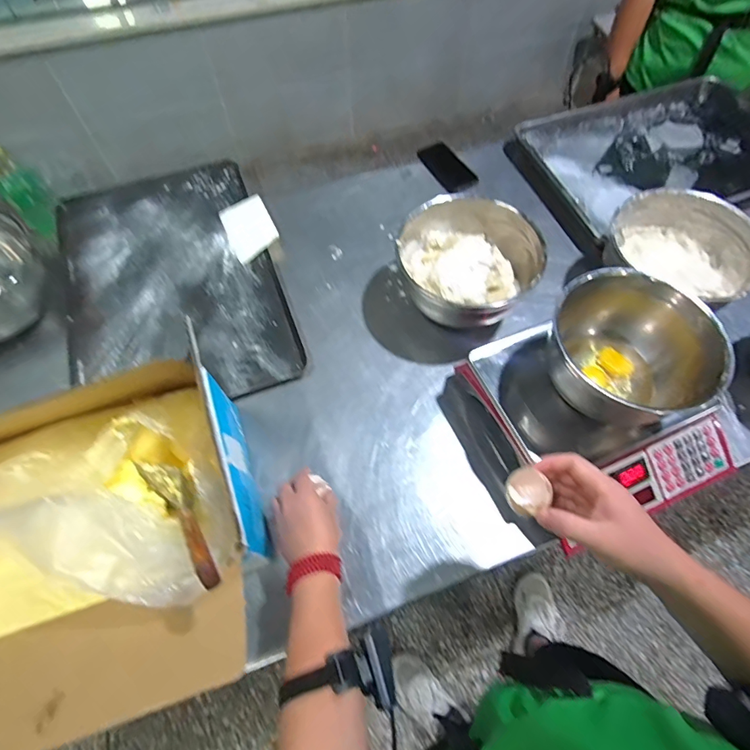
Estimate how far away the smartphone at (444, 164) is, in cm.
101.1
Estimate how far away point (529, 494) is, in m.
0.43
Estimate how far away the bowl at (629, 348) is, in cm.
59.6
